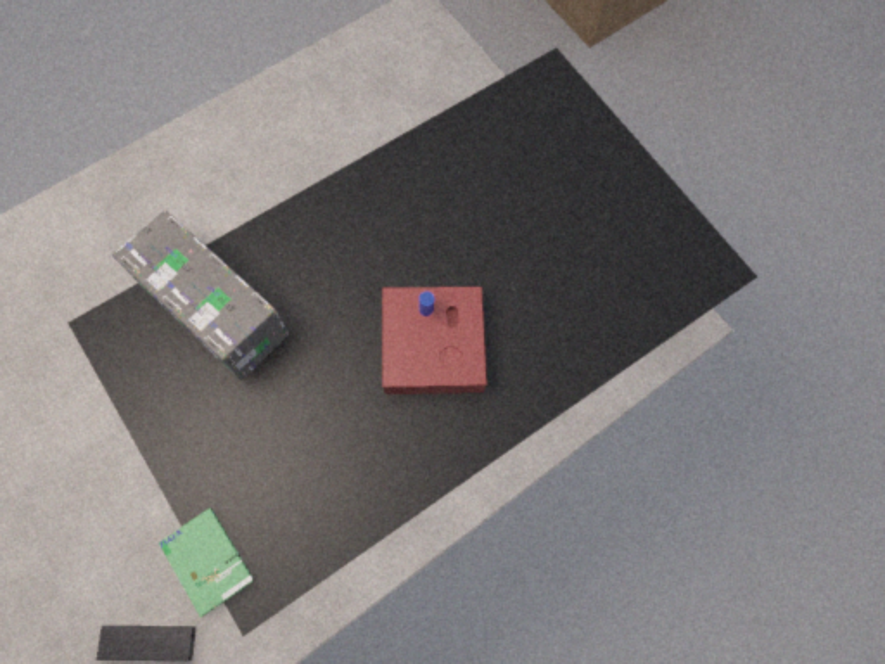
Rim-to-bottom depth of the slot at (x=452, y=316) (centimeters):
1.1 cm
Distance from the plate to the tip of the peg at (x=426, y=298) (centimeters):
2.7 cm
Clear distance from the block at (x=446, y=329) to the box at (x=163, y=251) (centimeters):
8.8 cm
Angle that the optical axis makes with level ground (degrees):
71 deg
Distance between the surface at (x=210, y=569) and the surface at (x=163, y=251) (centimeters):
26.9 cm
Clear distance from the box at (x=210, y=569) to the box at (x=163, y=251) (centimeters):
11.3 cm
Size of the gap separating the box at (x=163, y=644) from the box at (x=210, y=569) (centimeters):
0.8 cm
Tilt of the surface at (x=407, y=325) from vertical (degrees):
90 deg
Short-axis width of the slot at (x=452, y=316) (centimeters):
1.1 cm
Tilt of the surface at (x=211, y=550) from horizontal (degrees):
0 deg
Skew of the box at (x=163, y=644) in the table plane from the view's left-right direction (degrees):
1 deg
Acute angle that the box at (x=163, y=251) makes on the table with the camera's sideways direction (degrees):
42 deg
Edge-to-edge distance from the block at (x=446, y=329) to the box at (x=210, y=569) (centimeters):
17.6 cm
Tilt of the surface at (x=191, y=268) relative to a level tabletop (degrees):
0 deg
